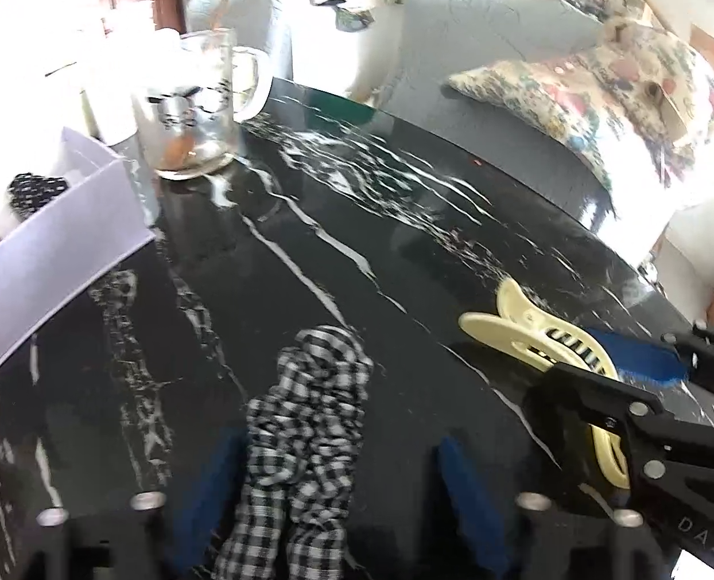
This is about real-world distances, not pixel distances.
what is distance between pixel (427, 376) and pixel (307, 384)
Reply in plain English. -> distance from pixel (427, 376) to pixel (307, 384) is roughly 5.6cm
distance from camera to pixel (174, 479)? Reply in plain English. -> From the lens, pixel (174, 479) is about 10.1cm away.
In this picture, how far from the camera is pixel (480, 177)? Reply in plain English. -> The distance from the camera to pixel (480, 177) is 26.0cm.
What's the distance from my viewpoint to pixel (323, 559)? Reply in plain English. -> Looking through the camera, pixel (323, 559) is about 7.3cm away.
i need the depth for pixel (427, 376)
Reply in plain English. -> Pixel (427, 376) lies at roughly 13.8cm from the camera.
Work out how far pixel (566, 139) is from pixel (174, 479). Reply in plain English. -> The straight-line distance between pixel (566, 139) and pixel (174, 479) is 40.7cm.
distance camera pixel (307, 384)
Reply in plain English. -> The estimated depth of pixel (307, 384) from the camera is 10.4cm.
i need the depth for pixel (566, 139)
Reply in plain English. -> The image puts pixel (566, 139) at a depth of 29.1cm.
